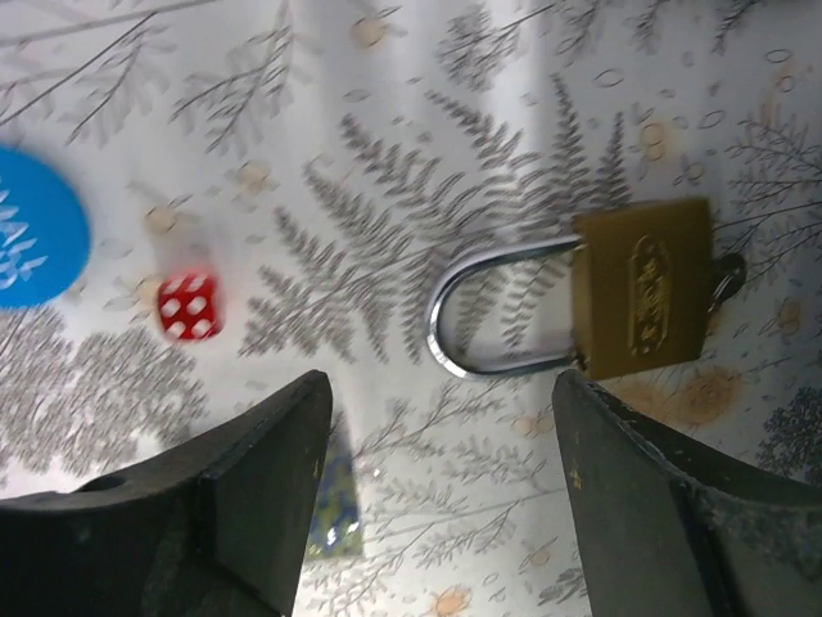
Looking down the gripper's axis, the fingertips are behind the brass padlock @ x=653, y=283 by 5.8 cm.
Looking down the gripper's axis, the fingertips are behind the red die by 3.2 cm.
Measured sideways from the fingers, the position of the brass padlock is 7.8 cm to the right.
